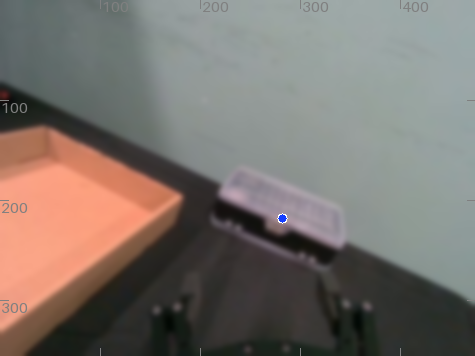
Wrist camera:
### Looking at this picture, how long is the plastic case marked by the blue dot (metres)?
0.150 m.

